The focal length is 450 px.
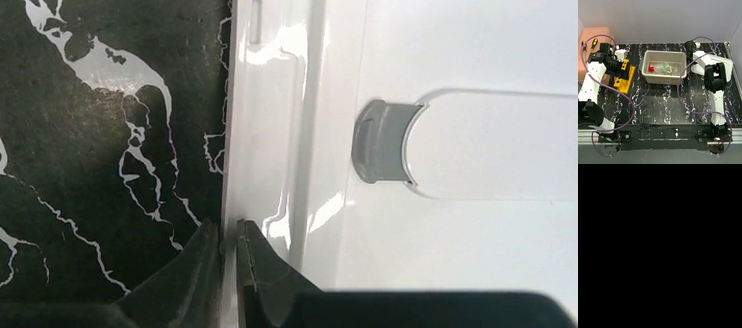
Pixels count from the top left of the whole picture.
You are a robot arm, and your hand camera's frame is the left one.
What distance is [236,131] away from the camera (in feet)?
0.492

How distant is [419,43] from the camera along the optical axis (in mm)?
158

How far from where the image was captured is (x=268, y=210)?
0.517 ft

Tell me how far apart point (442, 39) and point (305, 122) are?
0.177 feet

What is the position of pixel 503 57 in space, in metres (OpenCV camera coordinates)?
(0.073, -0.037, 0.166)

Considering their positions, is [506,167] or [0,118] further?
[506,167]

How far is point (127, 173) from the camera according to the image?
144mm

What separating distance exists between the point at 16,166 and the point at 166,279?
7.4 cm

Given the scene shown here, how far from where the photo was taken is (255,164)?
0.504 feet

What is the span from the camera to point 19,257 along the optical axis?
0.140m

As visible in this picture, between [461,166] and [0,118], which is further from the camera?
[461,166]

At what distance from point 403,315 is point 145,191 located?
0.121 metres

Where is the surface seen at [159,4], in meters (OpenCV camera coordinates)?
(-0.040, -0.049, 0.136)

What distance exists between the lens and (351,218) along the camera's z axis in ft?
0.542

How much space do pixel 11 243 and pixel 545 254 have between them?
0.198 metres

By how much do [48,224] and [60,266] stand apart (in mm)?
16

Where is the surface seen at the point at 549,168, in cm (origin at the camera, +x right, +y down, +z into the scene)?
(9.6, 0.2, 17.9)

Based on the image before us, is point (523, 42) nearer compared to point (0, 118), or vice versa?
point (0, 118)

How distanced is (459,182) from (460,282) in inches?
1.61

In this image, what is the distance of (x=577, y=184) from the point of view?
18.3 cm

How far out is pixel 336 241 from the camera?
0.166 metres
